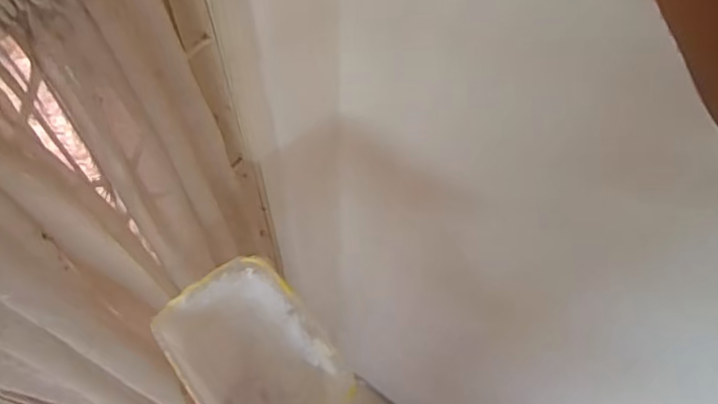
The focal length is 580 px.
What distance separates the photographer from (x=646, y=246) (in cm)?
73.6

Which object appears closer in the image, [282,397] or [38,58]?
[38,58]

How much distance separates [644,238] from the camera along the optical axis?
28.98 inches

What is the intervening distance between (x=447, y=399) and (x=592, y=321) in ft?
3.25

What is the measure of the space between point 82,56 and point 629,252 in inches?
26.49

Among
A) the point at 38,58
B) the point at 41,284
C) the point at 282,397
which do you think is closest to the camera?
the point at 38,58

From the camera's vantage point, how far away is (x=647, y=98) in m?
0.69

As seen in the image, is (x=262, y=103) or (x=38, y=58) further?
(x=262, y=103)

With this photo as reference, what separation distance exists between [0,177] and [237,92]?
11.46 inches

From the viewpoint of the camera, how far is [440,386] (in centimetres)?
167.7

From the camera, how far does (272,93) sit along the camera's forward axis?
2.283 ft

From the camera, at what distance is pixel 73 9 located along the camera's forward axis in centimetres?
38.2

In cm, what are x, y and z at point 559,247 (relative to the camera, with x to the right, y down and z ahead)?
(29.1, 6.6, 81.8)

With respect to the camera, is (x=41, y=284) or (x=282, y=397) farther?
(x=282, y=397)

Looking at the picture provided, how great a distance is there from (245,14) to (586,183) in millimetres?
491

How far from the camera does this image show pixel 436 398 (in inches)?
69.99

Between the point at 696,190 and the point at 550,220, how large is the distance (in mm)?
197

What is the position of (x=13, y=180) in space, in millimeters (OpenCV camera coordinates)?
(-238, -14, 410)

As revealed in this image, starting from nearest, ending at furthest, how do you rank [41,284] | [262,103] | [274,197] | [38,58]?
1. [38,58]
2. [41,284]
3. [262,103]
4. [274,197]

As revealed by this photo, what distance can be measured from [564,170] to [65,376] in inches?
25.55

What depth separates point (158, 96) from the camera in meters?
0.51

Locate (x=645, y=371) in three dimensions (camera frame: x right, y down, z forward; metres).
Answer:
(0.413, 0.243, 0.805)

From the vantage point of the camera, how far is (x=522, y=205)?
833mm
